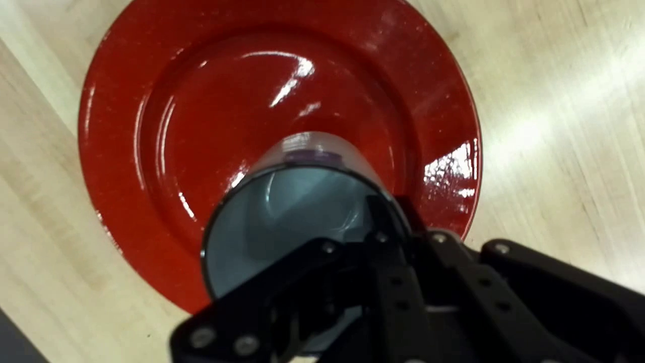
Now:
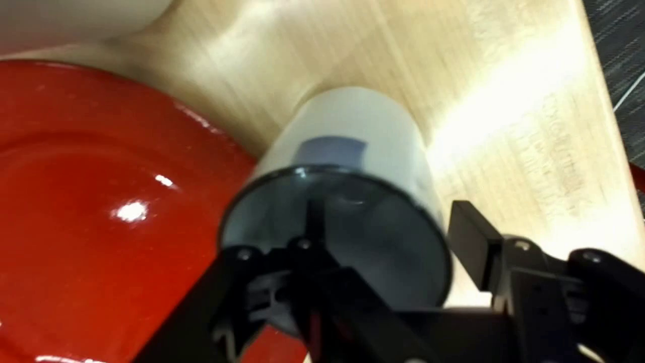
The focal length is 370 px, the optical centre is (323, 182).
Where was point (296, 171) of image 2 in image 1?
moved
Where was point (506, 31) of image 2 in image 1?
out of view
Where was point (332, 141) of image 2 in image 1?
moved
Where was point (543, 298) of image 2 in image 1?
on the gripper
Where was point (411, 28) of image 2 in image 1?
out of view
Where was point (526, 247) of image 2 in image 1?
on the gripper
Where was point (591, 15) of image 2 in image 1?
out of view
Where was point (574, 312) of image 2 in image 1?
on the gripper
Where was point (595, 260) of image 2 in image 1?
on the gripper
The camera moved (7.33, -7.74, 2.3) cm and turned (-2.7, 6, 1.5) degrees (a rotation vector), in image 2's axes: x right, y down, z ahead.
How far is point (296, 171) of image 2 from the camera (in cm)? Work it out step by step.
In image 1: it moved, so can't triangulate
Depth by eye ~ 12.5 cm
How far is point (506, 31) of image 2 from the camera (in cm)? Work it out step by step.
In image 1: out of view, so can't triangulate
Depth by eye ~ 18.1 cm
